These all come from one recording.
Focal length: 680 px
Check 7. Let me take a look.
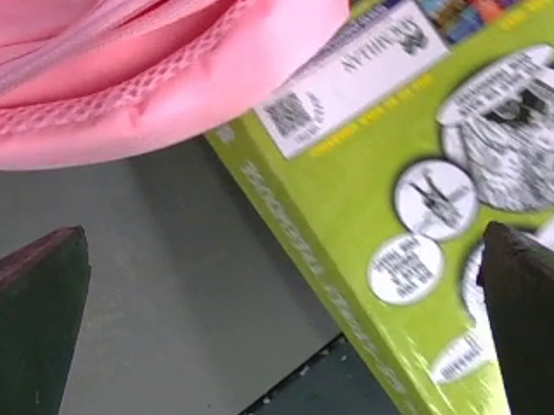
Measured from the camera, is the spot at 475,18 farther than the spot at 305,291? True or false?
false
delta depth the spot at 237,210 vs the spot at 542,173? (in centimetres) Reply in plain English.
9.3 centimetres more distance.
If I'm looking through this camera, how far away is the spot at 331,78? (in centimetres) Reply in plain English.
Close to 22.6 centimetres.
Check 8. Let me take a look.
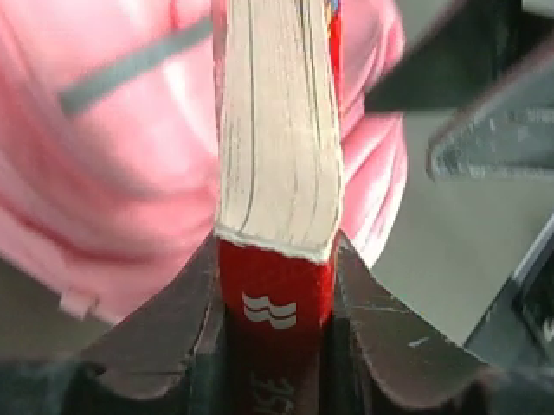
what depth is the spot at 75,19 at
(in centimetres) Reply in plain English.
Around 25.3 centimetres.
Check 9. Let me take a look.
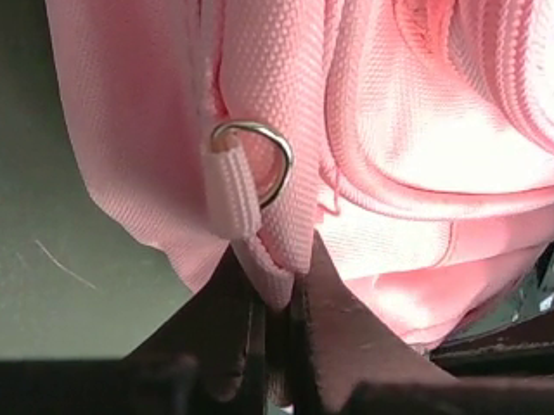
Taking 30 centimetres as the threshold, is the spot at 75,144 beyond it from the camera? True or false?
false
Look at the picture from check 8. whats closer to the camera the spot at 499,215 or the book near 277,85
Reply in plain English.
The book near 277,85 is nearer the lens.
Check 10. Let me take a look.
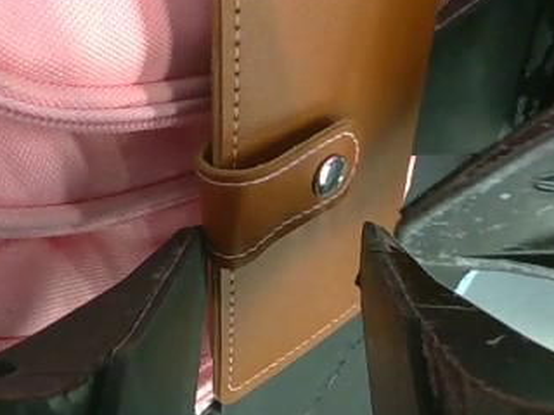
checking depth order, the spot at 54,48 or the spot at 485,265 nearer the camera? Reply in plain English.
The spot at 54,48, I think.
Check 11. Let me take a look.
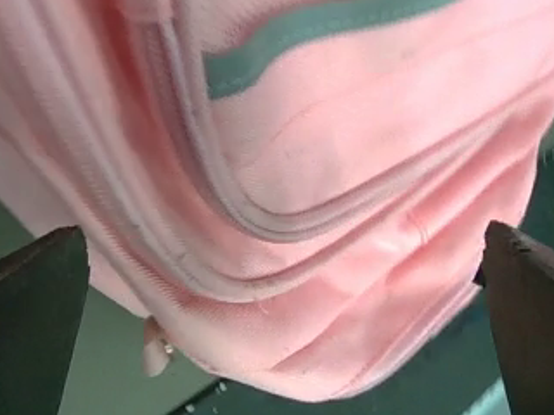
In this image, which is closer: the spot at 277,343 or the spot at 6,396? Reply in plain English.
Closer: the spot at 6,396
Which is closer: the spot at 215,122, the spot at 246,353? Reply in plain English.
Pretty sure it's the spot at 215,122.
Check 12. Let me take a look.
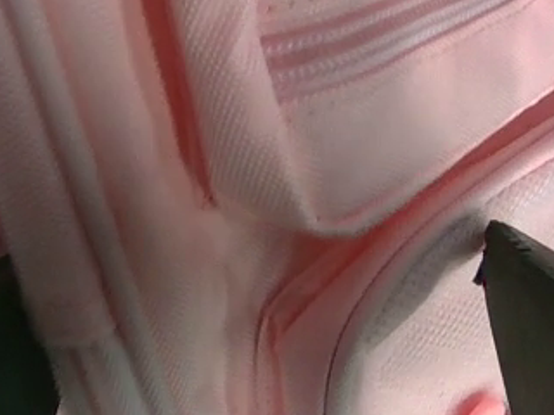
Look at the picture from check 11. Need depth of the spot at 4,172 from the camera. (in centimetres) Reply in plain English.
It's 20.3 centimetres away.
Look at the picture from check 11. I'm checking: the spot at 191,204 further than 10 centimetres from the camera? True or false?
true
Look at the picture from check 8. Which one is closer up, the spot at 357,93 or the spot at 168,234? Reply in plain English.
Should be the spot at 168,234.
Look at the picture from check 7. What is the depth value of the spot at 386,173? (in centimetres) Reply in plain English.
22.6 centimetres, roughly.
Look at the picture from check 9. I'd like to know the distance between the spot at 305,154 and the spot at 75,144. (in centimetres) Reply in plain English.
Roughly 4.8 centimetres in a straight line.
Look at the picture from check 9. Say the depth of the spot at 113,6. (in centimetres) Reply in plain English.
11.0 centimetres, roughly.
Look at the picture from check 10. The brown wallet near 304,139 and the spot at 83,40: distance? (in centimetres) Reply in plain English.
It's about 4.8 centimetres.
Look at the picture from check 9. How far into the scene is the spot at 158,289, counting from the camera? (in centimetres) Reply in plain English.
Approximately 20.2 centimetres.
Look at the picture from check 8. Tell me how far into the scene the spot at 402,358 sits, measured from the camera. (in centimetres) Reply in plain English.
I'd say 7.9 centimetres.
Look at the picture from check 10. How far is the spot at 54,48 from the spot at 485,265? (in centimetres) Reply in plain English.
Just about 10.4 centimetres.
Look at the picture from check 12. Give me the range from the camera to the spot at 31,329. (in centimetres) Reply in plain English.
Around 11.8 centimetres.
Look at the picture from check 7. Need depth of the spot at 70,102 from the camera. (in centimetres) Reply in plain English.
I'd estimate 20.2 centimetres.
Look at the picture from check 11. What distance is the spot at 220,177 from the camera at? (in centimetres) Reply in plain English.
Its depth is about 17.0 centimetres.
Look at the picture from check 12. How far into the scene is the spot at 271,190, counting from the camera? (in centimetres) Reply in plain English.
The spot at 271,190 sits about 10.9 centimetres away.
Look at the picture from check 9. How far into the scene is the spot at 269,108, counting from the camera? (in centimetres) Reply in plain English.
Looks like 9.5 centimetres.
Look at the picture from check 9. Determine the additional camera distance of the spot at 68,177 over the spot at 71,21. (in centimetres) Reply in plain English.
My estimate is 4.8 centimetres.
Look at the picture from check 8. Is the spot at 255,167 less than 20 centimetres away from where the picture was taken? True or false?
true
